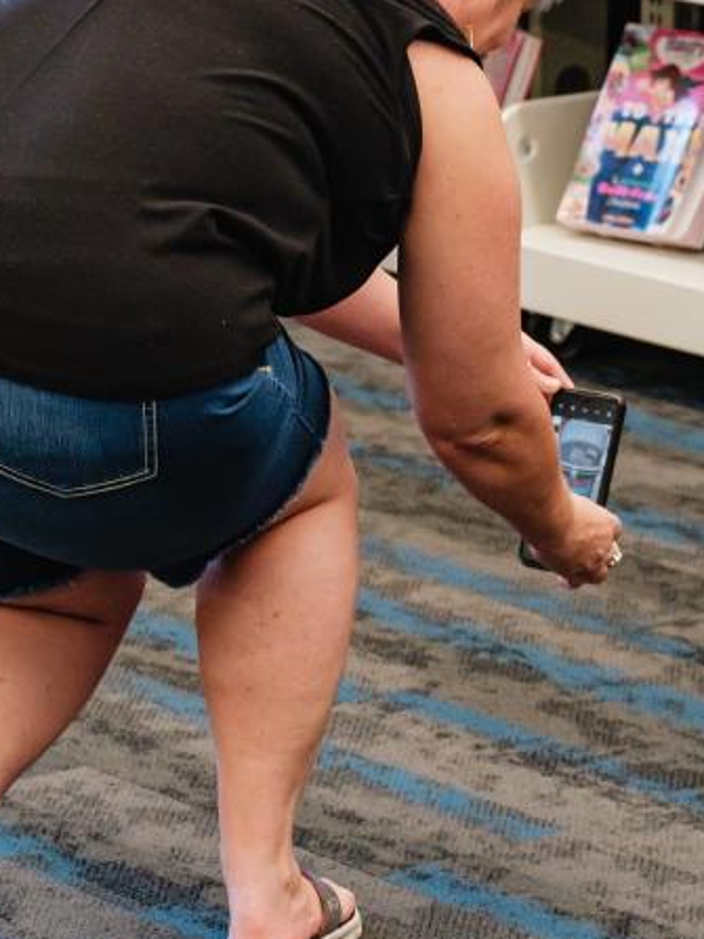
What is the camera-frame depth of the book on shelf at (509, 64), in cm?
757.4
